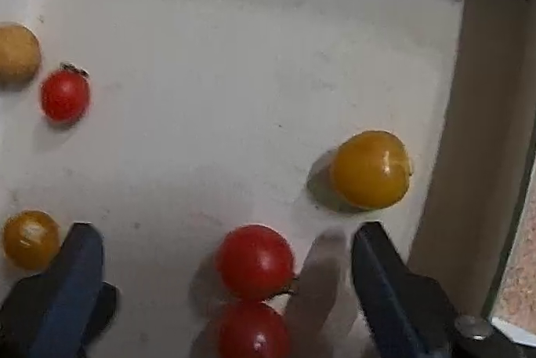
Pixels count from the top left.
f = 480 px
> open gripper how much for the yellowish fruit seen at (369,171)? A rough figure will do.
About 0.02m
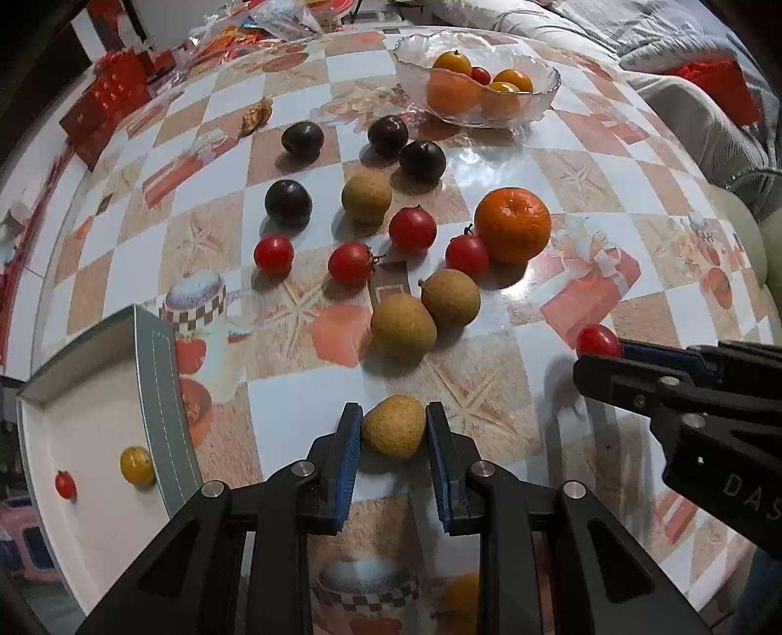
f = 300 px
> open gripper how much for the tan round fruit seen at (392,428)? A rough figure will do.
About 0.02m
